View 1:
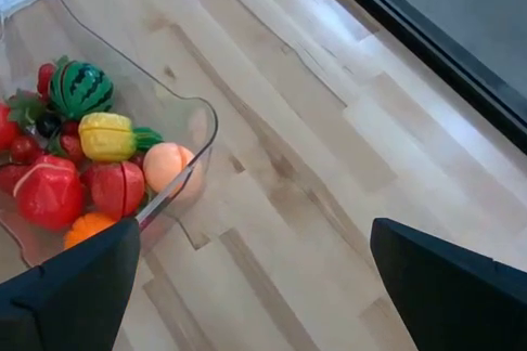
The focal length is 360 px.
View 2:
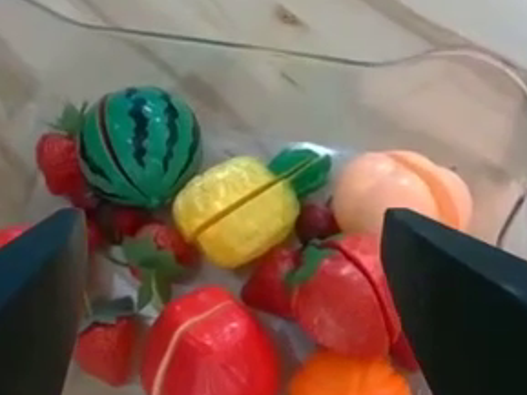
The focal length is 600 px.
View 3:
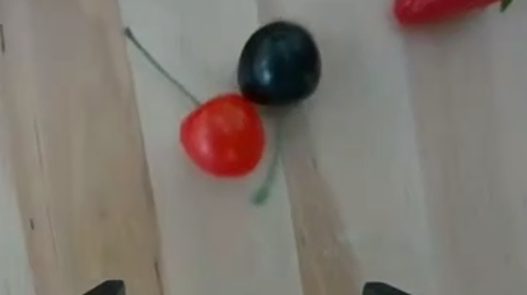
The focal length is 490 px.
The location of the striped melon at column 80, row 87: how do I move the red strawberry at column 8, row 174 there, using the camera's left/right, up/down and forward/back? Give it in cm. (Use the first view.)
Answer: 6.4 cm to the right; 8.4 cm up; 0.8 cm forward
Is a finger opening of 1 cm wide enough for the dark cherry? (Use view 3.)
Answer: No
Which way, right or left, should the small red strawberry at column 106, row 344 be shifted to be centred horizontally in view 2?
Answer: Right
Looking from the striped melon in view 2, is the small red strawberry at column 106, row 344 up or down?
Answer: Down
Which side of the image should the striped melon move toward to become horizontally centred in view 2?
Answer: Right
